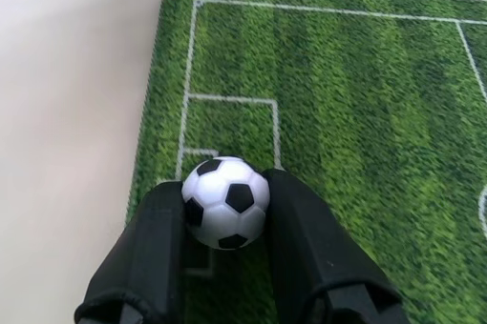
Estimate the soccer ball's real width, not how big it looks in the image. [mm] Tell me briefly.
Maybe 19 millimetres.
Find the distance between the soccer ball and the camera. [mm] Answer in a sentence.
It's 85 millimetres away.
